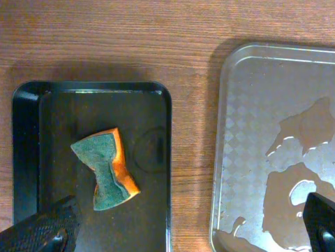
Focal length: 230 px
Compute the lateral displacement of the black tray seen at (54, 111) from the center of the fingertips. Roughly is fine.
Left: 0.19 m.

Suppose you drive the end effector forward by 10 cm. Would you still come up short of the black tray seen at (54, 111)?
Yes.

